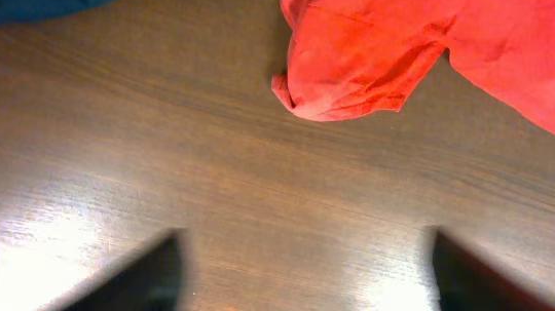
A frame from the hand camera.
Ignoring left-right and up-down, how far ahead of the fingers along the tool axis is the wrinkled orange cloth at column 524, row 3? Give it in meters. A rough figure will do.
0.33 m
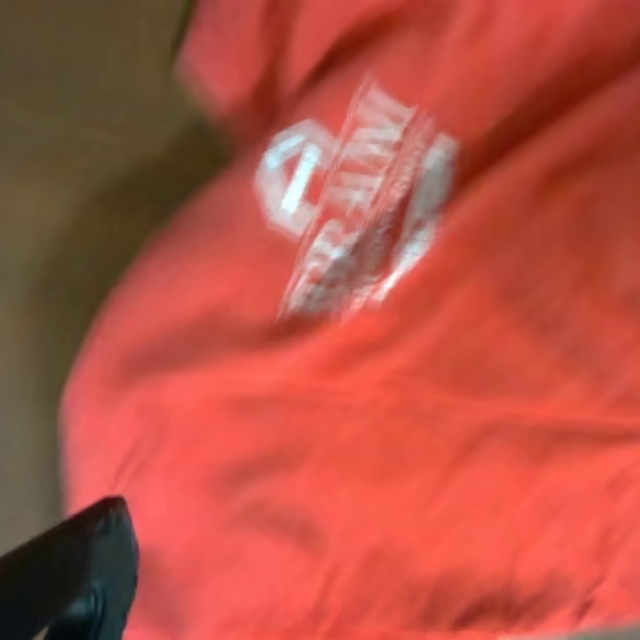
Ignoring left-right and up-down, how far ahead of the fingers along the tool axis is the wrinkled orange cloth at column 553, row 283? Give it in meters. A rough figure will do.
0.22 m
